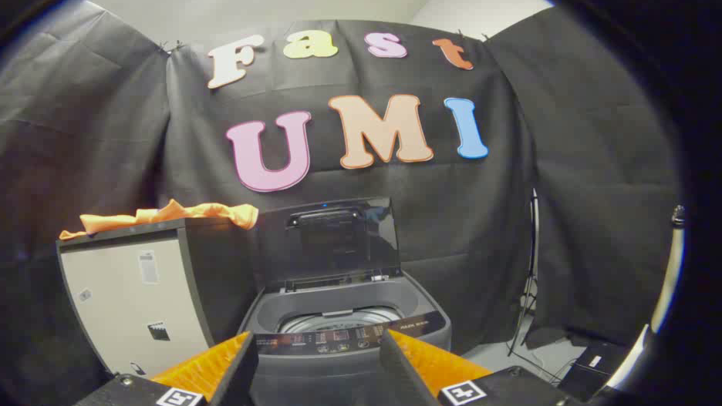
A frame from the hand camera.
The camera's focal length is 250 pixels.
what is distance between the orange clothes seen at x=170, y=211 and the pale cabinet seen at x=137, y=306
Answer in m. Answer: Straight line: 0.208 meters.
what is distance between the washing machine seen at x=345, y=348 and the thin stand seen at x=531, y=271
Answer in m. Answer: Straight line: 1.100 meters.
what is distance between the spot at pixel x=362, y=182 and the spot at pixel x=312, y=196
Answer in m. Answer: Straight line: 0.172 meters.
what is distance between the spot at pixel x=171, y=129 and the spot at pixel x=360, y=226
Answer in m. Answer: Straight line: 0.856 meters.
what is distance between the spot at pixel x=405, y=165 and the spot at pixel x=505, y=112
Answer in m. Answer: Straight line: 0.665 meters.
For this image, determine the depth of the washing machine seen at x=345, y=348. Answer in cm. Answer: The washing machine seen at x=345, y=348 sits about 30.6 centimeters away.
